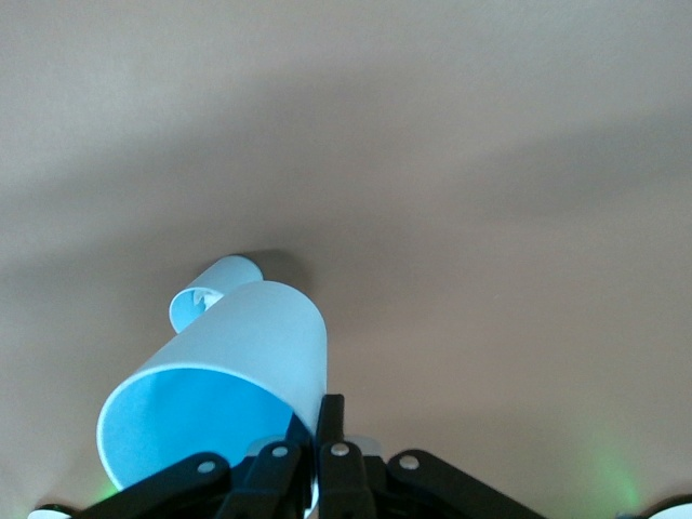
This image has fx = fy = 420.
For this image, determine the depth of the spot at [388, 403]. Roughly is fine.
53 cm

For this image, determine the depth of the spot at [421, 340]. Roughly is fine.
47 cm

For this image, determine the depth of the spot at [164, 296]. Roughly is fine.
49 cm

